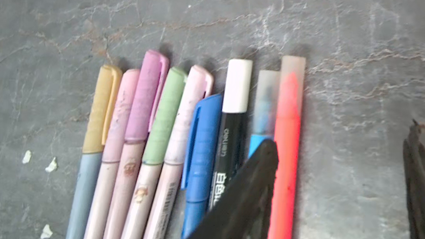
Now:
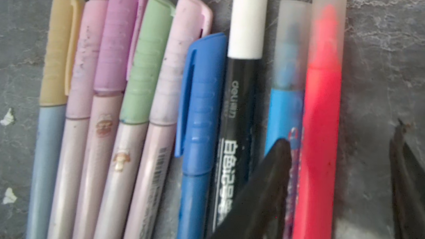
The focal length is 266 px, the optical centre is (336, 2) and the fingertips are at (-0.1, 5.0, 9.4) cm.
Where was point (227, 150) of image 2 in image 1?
[219, 180]
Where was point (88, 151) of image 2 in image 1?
[116, 188]
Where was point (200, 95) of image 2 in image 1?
[202, 140]
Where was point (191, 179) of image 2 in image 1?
[191, 205]
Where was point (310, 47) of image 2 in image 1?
[278, 103]
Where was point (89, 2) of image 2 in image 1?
[126, 73]
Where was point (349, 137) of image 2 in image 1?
[306, 169]
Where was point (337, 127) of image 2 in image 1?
[297, 161]
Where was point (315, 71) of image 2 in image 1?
[281, 120]
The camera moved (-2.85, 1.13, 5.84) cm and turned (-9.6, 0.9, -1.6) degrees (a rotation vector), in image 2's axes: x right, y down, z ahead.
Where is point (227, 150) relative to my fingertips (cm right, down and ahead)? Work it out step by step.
Same point in image 1: (219, 180)
Lens distortion: small, but non-square pixels can throw off triangulation
Estimated depth: about 11.2 cm
Right of the camera: about -4.6 cm
Down from the camera: about 5.9 cm
From the fingertips = (right, down, depth) - fingertips = (-4.6, 5.9, 11.2) - (-0.1, 5.0, 9.4) = (-4.5, 0.9, 1.8) cm
Between the fingers? maybe
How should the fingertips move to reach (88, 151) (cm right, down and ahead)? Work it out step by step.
Same point in image 1: (116, 188)
Lens distortion: small
Corrected for the turn = (116, 188) rotated by (9.6, -0.9, 1.6) degrees = (126, 124)
Disparity in x = 126 - 88 = 38 px
Pixels from centre = 126 - 336 = -210 px
Depth = (focal length * move right - pixels from centre * move ahead) / disparity = (266 * (-2.85) - (-210) * 5.84) / 38 = (-758.1 - (-1226.4)) / 38 = 468.3 / 38 = 12.3 cm
Right of the camera: about -11.6 cm
Down from the camera: about 6.4 cm
From the fingertips = (right, down, depth) - fingertips = (-11.6, 6.4, 12.3) - (-0.1, 5.0, 9.4) = (-11.5, 1.4, 2.9) cm
Between the fingers? no
